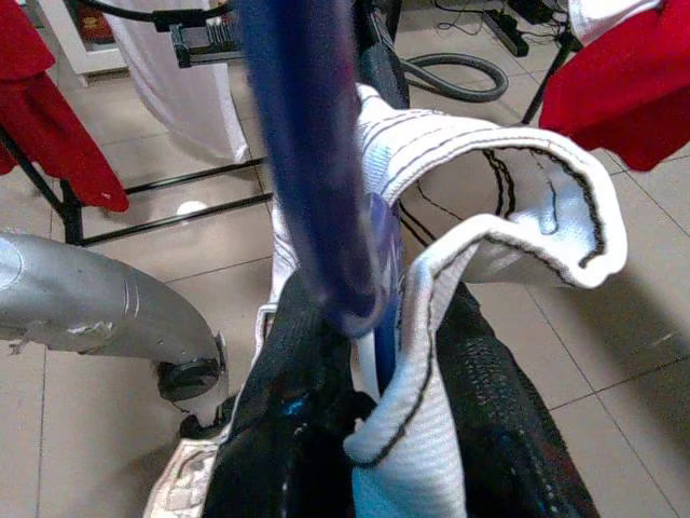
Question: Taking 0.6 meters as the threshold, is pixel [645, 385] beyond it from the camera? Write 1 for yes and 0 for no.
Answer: 1

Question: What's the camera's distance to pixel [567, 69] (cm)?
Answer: Roughly 49.0 centimeters.

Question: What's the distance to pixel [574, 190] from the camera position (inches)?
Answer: Close to 2.5 inches.

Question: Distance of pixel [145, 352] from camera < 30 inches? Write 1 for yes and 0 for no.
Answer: 1

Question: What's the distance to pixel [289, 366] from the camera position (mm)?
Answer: 61 millimeters from the camera.

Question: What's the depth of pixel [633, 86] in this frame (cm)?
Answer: 42.5 centimeters from the camera.

